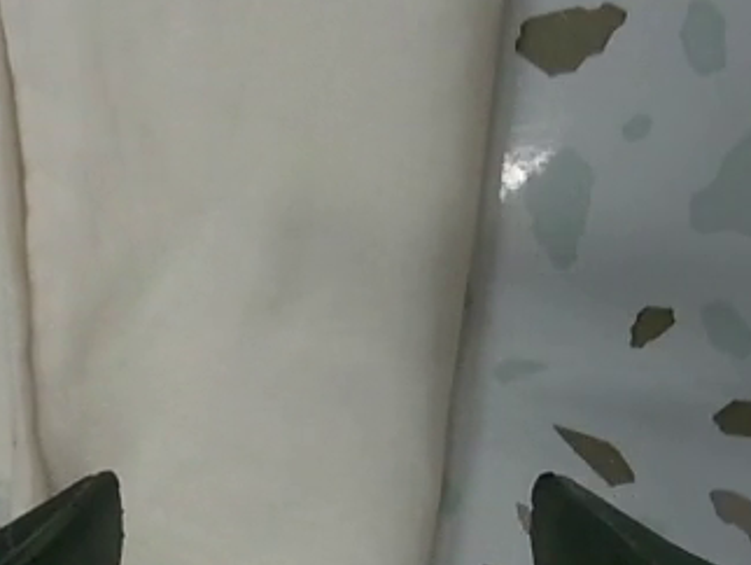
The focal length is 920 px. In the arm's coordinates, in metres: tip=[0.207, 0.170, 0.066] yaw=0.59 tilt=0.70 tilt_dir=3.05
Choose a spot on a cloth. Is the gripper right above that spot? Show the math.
Cloth: at (250, 3)
Spot straight below the gripper: (478, 362)
Error right in the picture ~ -0.053 m
Error up in the picture ~ 0.068 m
Picture right, in the arm's axes = (cos(yaw), sin(yaw)) = (cos(0.59), sin(0.59)) = (0.831, 0.556)
Picture up, in the arm's axes = (-sin(yaw), cos(yaw)) = (-0.556, 0.831)
Move = error right * picture right + error up * picture up = -0.053 * (0.831, 0.556) + 0.068 * (-0.556, 0.831) = (-0.082, 0.027) m
Goal = tip + move = (0.207, 0.170) + (-0.082, 0.027) = (0.125, 0.197) m
Length of the move = sqrt((-0.082)**2 + 0.027**2) = 0.086 m
Lined up (within 0.02 m)? 0.086 >= 0.02, so no
